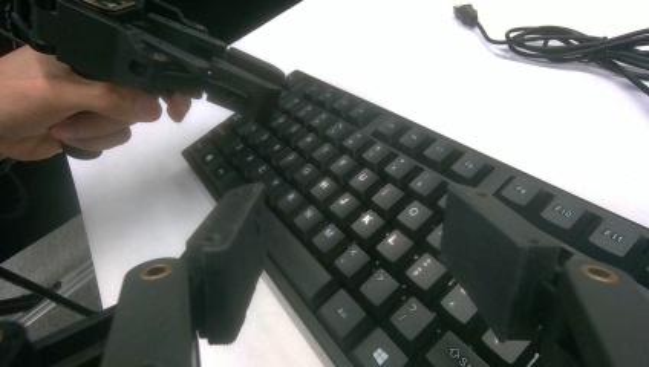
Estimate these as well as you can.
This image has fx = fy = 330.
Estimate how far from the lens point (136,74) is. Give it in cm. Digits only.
16.8
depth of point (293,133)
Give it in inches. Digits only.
9.4
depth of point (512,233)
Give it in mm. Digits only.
69
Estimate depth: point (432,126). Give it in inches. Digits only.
9.2
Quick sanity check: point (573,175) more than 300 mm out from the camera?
Nope.
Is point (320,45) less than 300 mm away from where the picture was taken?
Nope.
